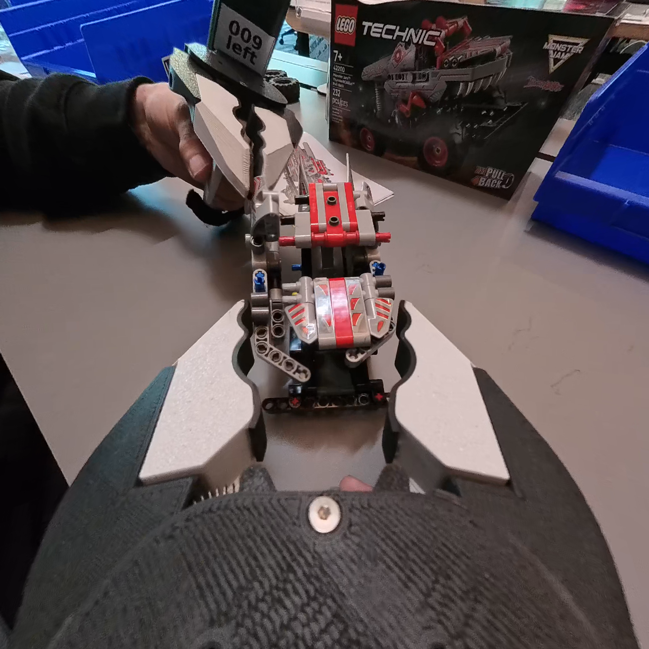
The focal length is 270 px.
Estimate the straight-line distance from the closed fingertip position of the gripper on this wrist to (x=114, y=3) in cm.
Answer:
83.3

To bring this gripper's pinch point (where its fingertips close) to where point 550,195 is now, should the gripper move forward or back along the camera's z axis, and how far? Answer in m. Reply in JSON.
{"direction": "forward", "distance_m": 0.103}

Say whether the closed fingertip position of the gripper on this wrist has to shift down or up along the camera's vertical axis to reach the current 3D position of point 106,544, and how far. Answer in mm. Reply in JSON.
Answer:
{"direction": "down", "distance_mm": 54}

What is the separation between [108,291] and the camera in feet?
0.755

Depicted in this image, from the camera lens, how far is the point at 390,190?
325 millimetres

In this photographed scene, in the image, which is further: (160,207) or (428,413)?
(160,207)

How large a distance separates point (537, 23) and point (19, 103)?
449 mm

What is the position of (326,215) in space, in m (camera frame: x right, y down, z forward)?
(0.001, -0.057, 0.142)

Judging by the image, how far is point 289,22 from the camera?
45.4 centimetres

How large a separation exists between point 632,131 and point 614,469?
0.485 m

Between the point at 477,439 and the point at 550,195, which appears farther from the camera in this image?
the point at 550,195

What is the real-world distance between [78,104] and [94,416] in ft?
0.913

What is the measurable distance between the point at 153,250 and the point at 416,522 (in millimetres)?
298

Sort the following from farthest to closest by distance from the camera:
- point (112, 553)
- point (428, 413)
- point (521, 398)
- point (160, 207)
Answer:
point (160, 207)
point (521, 398)
point (428, 413)
point (112, 553)

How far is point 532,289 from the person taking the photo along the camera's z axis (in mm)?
234

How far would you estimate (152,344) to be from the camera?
0.657ft

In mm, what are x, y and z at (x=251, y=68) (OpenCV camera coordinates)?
(-59, -208, 221)

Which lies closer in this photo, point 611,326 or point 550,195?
point 611,326

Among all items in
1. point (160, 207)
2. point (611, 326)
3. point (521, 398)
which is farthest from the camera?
point (160, 207)

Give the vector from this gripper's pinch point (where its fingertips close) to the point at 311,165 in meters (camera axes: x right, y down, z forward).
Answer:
(-0.017, -0.190, 0.197)

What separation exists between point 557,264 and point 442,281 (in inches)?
4.47

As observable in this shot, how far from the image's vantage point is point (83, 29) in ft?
1.211

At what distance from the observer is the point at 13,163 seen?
0.844 feet

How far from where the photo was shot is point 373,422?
169 millimetres

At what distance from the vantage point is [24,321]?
8.31 inches

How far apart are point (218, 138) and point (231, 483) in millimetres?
168

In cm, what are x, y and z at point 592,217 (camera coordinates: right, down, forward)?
(24.1, -9.6, 24.5)
